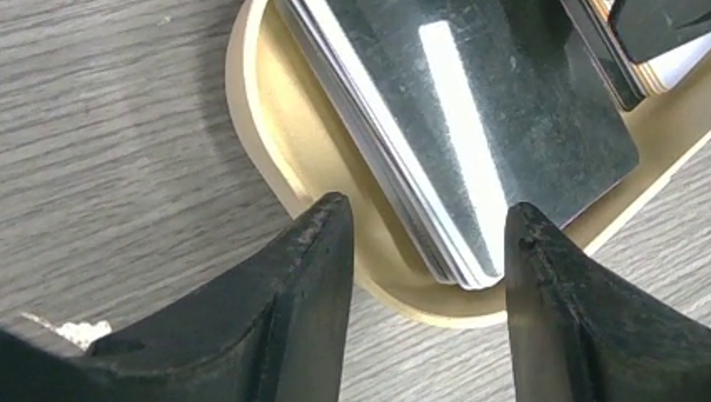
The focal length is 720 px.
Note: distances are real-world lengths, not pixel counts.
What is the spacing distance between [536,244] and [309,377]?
39 mm

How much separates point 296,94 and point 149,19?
4.4cm

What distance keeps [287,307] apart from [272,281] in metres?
0.010

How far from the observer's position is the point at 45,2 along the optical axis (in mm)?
174

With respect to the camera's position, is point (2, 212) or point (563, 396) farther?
point (2, 212)

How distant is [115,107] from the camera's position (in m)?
0.181

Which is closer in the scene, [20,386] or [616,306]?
[20,386]

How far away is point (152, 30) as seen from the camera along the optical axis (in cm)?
18.2

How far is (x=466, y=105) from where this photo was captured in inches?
6.54

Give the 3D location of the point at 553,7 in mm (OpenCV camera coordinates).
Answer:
(50, -49, 173)

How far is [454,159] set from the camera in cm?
16.6

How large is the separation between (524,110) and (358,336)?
79 mm

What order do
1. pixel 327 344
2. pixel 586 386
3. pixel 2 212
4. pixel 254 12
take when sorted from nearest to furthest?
pixel 586 386 → pixel 327 344 → pixel 254 12 → pixel 2 212

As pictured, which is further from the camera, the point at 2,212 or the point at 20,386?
the point at 2,212

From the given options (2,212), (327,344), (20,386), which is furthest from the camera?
(2,212)

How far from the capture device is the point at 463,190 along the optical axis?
16.7 centimetres

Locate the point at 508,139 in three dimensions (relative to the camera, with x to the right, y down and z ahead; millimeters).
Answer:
(37, -15, 170)

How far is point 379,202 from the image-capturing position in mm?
176

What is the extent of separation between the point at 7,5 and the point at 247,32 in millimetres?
64

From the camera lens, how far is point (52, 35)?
0.576 feet

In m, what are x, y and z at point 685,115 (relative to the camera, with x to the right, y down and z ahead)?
(0.092, -0.024, 0.192)

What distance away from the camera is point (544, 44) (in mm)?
173
